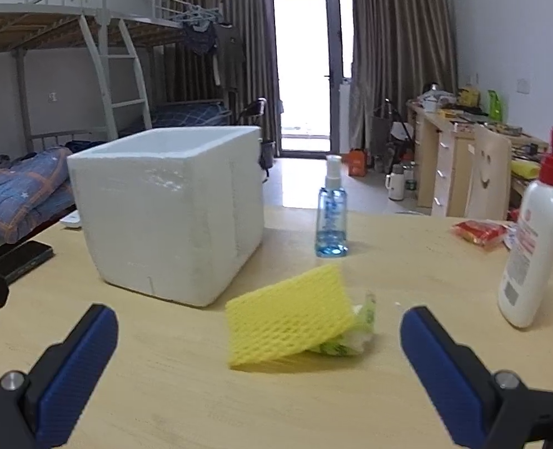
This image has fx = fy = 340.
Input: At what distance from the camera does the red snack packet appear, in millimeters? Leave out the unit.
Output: 442
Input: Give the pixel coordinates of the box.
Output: [172, 214]
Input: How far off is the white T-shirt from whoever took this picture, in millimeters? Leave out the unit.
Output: no white T-shirt in this image
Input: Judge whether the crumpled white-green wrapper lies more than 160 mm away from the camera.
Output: yes
